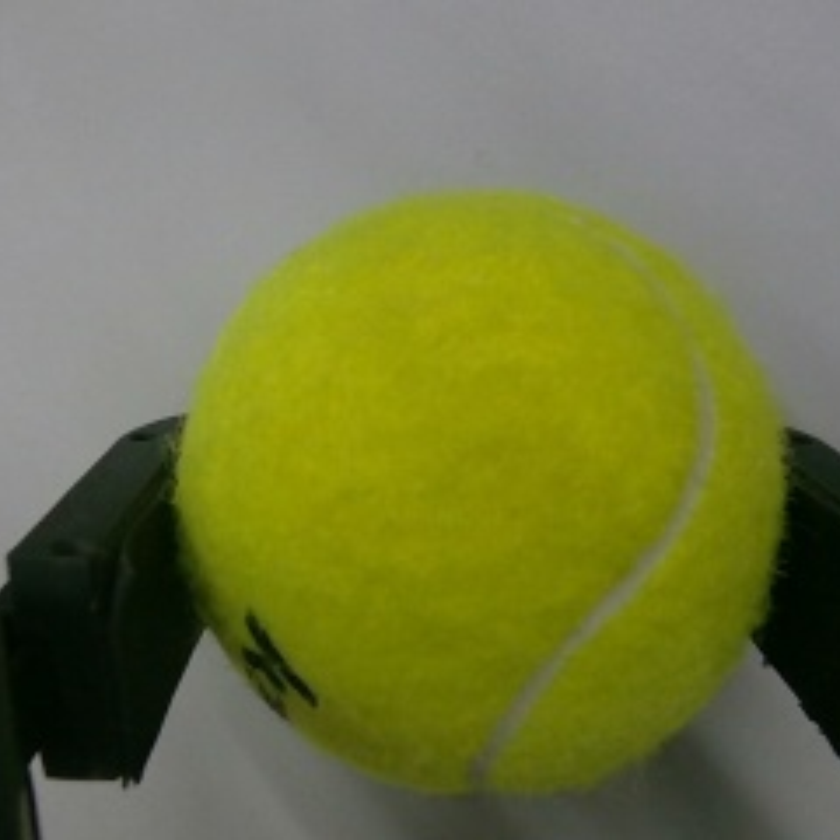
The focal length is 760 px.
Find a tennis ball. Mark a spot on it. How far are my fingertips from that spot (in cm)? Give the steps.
Where the fingertips would meet: pixel (457, 463), depth ≈ 11.2 cm
Tennis ball: pixel (477, 498), depth ≈ 6.1 cm
Ahead = object depth - fingertip depth = 6.1 - 11.2 = -5.1 cm
Right of the fingertips ≈ -0.2 cm
Down from the fingertips ≈ 0.0 cm
Distance = √(ahead² + right² + down²) = √((-5.1)² + (-0.2)² + 0.0²) = 5.1 cm
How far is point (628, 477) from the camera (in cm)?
6.3
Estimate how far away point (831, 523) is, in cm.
7.6
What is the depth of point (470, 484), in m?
0.061
